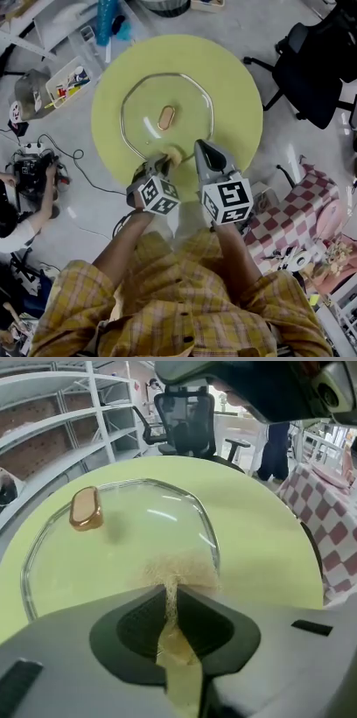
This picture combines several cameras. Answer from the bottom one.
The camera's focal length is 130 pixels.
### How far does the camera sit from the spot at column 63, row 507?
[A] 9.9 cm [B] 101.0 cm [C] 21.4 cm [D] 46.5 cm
C

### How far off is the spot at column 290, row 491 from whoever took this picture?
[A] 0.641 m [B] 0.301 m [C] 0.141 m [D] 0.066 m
A

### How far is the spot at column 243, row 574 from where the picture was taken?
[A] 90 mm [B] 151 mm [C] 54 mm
B

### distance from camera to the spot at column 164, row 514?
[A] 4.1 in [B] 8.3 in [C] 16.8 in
B

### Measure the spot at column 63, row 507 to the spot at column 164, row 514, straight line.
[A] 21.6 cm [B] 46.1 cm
A

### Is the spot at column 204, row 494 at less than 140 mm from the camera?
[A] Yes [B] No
B

